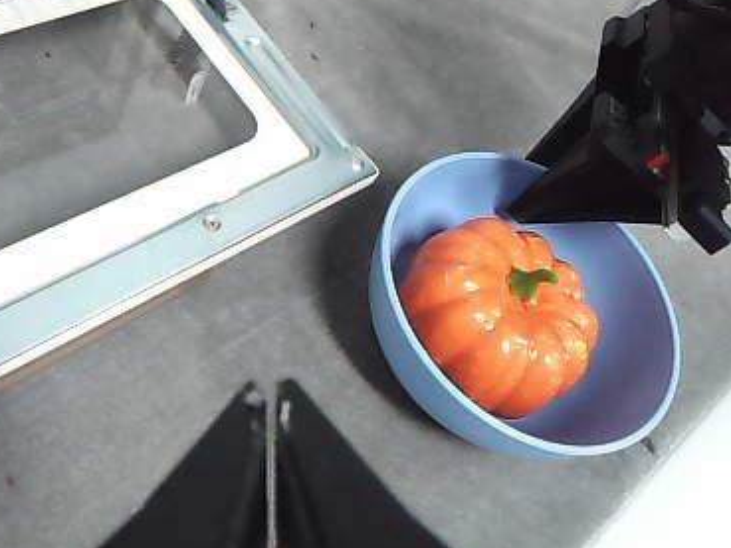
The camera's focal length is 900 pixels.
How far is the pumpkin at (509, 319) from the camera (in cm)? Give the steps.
Physical size ≈ 8.0 cm
Edges: (434, 235), (569, 386)
Apparent size = sqrt((569 - 434)^2 + (386 - 235)^2) = 203 px
Distance from the camera = focal length * physical size / apparent size = 900 * 8.0 / 203 = 35.5 cm
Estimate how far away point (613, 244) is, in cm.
41.2
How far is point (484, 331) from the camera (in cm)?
35.1
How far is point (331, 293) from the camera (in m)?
0.405
